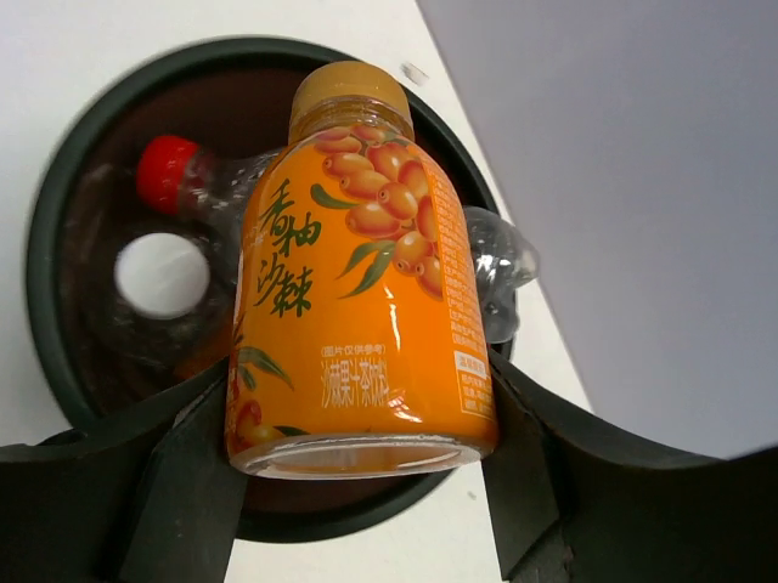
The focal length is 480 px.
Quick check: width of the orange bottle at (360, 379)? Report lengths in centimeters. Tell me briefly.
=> The orange bottle at (360, 379) measures 5.7 cm across.
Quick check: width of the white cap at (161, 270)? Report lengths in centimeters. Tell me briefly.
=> The white cap at (161, 270) measures 3.1 cm across.
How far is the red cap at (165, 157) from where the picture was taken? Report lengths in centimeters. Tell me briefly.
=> Measured from the camera, the red cap at (165, 157) is 17.7 cm away.
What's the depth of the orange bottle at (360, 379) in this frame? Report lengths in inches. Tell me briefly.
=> The orange bottle at (360, 379) is at a depth of 3.5 in.
